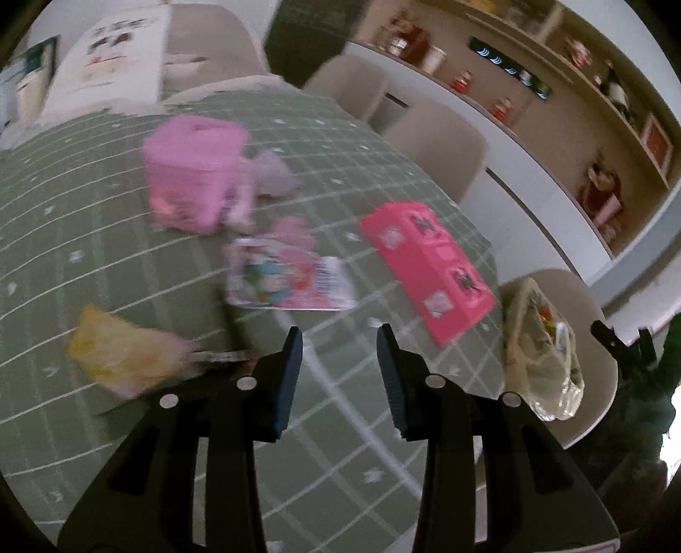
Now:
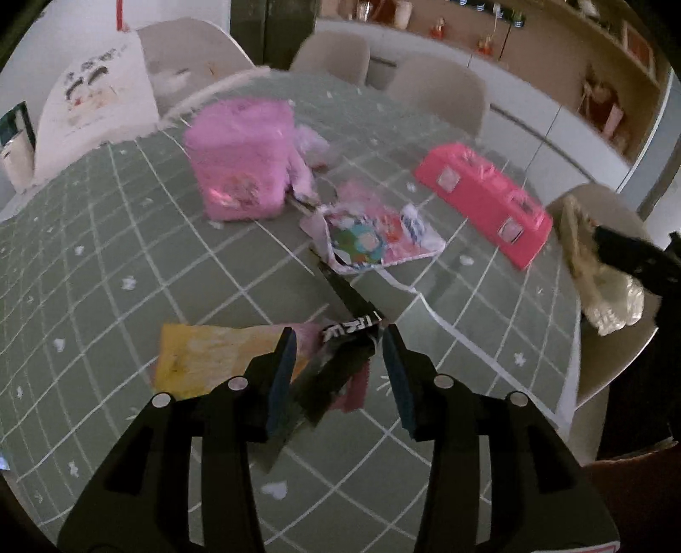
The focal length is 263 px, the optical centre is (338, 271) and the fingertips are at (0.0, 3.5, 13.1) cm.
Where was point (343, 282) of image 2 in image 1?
[231, 316]
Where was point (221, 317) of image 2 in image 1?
[129, 312]
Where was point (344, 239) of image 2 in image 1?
[254, 274]
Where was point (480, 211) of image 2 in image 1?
[414, 277]
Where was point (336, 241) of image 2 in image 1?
[248, 274]
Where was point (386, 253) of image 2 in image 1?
[287, 298]
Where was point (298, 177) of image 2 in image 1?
[237, 203]
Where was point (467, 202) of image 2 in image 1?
[404, 265]
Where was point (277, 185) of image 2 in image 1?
[209, 209]
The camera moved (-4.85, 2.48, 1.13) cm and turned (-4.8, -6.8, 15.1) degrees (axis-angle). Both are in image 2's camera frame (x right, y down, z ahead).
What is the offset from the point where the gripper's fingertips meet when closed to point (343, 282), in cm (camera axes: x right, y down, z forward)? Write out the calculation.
Match in image 1: (231, 316)
Lens distortion: too large to triangulate
Depth by eye ≈ 17.3 cm
Right of the camera = (x − centre x) × depth / focal length = (343 − 338) × 17.3 / 263 = 0.3 cm
Down from the camera = (y − centre y) × depth / focal length = (282 − 271) × 17.3 / 263 = 0.7 cm
Offset = (right, down, depth) − fingertips = (0.3, 0.7, 17.3) − (0.0, 3.5, 13.1) = (0.3, -2.8, 4.2) cm
Between the fingers? no
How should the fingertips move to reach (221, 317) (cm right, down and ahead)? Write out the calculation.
Match in image 1: (129, 312)
Lens distortion: too large to triangulate
Depth by eye ≈ 16.8 cm
Right of the camera ≈ -8.1 cm
Down from the camera ≈ 3.2 cm
Offset = (right, down, depth) − fingertips = (-8.1, 3.2, 16.8) − (0.0, 3.5, 13.1) = (-8.1, -0.3, 3.7) cm
Between the fingers? no
